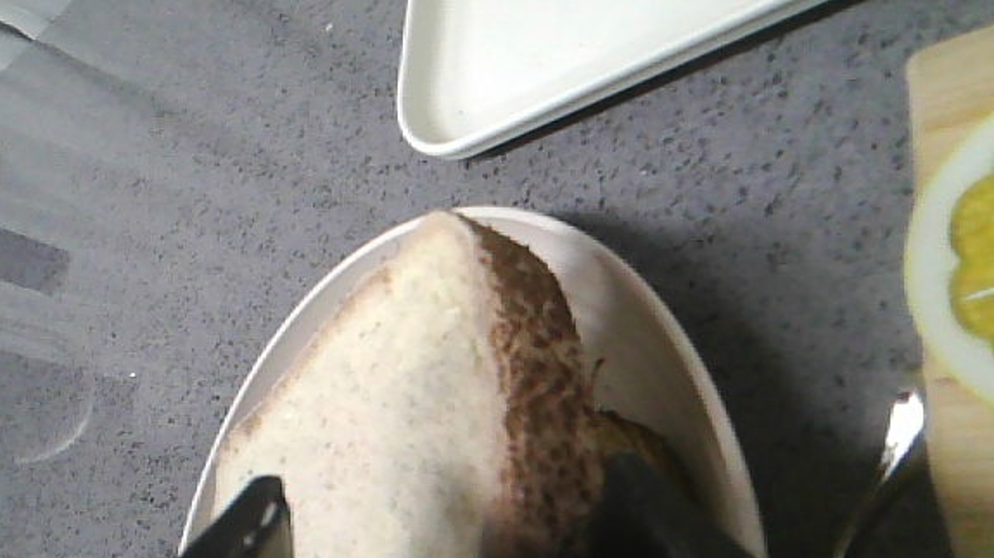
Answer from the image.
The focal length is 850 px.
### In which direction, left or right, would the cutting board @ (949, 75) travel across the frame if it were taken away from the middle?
right

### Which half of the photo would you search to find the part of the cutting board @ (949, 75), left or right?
right

